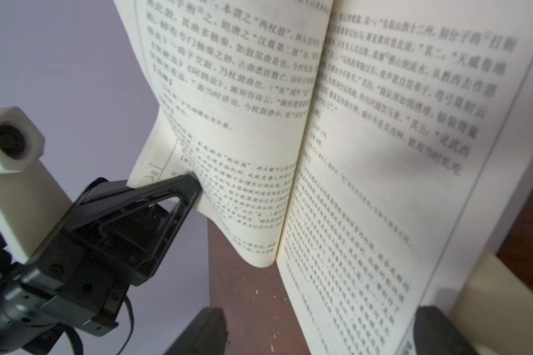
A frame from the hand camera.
Question: If a plate must go to the right of both the printed page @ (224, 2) and the book in the image, which one must it go beside, the book or the printed page? Format: JSON
Answer: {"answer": "the book"}

Question: If someone viewed this photo upside down, would the printed page look higher than the book to them? Format: JSON
Answer: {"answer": "no"}

Question: With y pointing up, when moving the mouse from the printed page to the book, is the vertical offset positive or negative? Format: JSON
Answer: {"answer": "negative"}

Question: To move the book toward the middle of the image, do I slide it left or right? Format: JSON
Answer: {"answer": "left"}

